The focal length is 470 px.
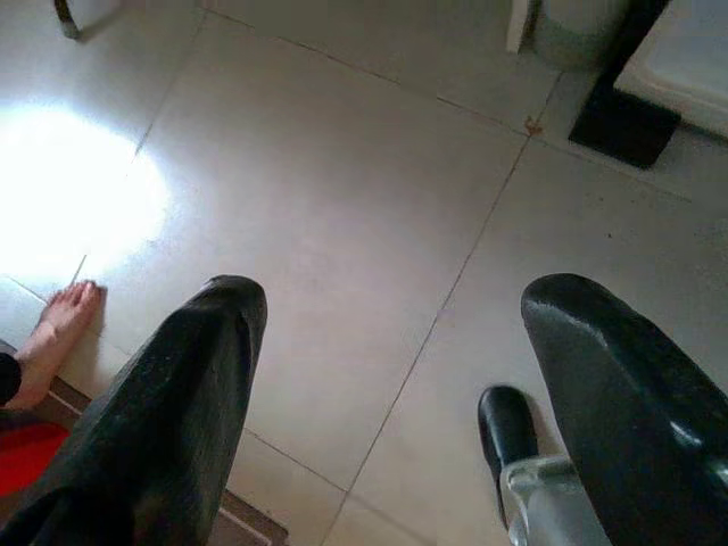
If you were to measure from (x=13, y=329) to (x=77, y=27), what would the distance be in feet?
1.820

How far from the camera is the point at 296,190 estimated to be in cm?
71.0

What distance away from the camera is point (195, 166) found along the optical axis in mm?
754

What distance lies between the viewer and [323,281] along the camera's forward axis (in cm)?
68.5

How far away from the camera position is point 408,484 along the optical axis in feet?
2.080

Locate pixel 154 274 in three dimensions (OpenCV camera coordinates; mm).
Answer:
(-345, 3, 746)

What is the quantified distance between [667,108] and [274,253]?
22.14 inches

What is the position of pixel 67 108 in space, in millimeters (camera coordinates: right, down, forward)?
(-538, -295, 826)

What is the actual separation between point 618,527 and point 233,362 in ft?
0.223

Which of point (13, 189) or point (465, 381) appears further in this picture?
point (13, 189)

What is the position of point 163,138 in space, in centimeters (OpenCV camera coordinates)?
(-34.3, -22.6, 77.5)

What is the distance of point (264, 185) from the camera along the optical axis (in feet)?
2.370

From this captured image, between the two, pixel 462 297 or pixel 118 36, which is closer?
pixel 462 297

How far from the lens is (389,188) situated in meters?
0.679

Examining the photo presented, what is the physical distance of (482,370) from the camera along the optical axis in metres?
0.630

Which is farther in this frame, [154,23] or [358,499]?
[154,23]

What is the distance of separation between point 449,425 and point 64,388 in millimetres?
646

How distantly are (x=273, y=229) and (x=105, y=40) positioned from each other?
49.8 centimetres

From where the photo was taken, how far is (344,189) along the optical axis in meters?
0.693

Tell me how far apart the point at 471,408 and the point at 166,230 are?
0.545m

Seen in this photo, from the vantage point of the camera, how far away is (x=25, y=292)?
79.5cm
